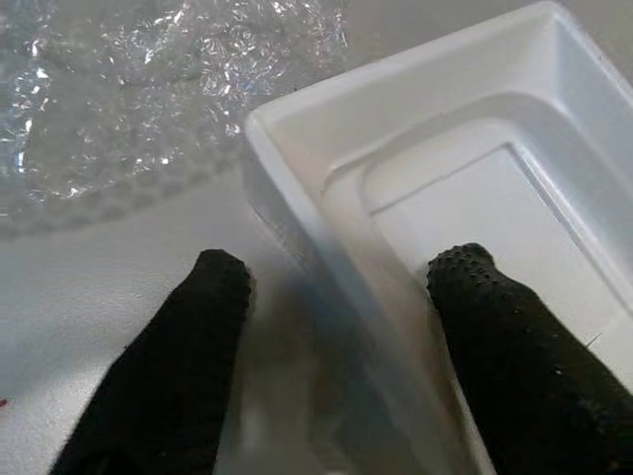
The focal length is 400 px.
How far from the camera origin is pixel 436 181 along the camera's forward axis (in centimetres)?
13.0

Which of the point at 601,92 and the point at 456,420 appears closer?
the point at 456,420

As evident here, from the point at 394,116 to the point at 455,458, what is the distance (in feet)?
0.29

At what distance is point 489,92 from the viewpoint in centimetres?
13.2

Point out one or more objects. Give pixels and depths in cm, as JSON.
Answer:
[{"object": "shallow white foam tray", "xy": [475, 198], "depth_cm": 13.3}]

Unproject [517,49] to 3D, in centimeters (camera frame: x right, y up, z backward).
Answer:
(6.4, 5.7, -12.6)

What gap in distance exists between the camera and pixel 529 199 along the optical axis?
0.450ft

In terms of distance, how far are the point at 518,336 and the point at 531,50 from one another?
0.10 metres

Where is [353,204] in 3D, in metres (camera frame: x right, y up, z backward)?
(0.011, 0.008, -0.117)

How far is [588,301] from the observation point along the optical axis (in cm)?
12.9

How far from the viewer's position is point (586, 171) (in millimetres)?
131

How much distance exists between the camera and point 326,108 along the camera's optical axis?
0.330ft

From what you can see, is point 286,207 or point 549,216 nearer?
point 286,207

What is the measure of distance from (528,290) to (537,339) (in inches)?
0.59

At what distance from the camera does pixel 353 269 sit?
9.0 centimetres

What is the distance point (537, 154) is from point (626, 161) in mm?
25

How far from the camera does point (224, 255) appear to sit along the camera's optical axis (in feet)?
0.35

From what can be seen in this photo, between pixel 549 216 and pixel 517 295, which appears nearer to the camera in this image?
pixel 517 295
